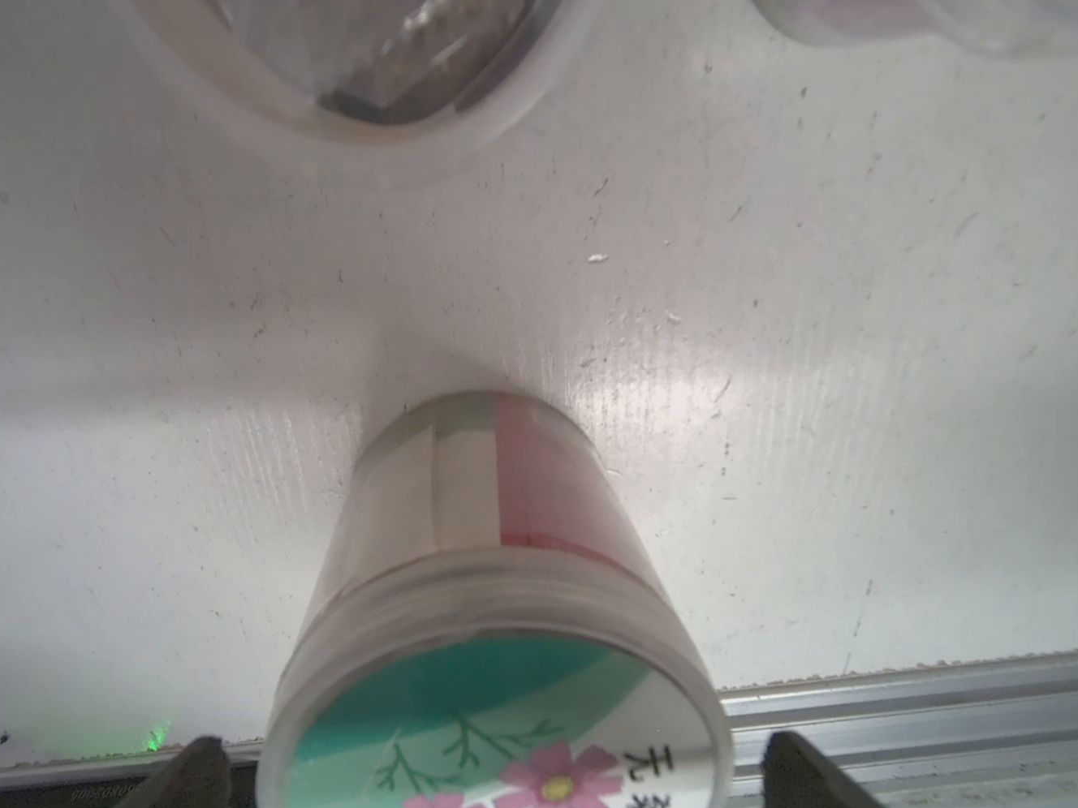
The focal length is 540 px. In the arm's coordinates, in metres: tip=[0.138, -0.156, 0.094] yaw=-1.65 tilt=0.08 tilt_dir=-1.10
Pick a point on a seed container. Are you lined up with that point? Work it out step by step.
Seed container: at (493, 675)
Where the gripper would land: (465, 742)
Gap right in the image ≈ 0.004 m
Gap up in the image ≈ 0.020 m
Image right, in the arm's axes = (cos(yaw), sin(yaw)) = (cos(-1.65), sin(-1.65)) = (-0.079, -0.997)
Image up, in the arm's axes = (-sin(yaw), cos(yaw)) = (0.997, -0.079)
Move = gap right × image right + gap up × image up = 0.004 × (-0.079, -0.997) + 0.020 × (0.997, -0.079) = (0.020, -0.006) m
Goal = tip + move = (0.138, -0.156) + (0.020, -0.006) = (0.158, -0.162) m
Length of the move = √(0.020² + (-0.006)²) = 0.021 m
Lined up (within 0.02 m)? 0.021 ≥ 0.02, so no
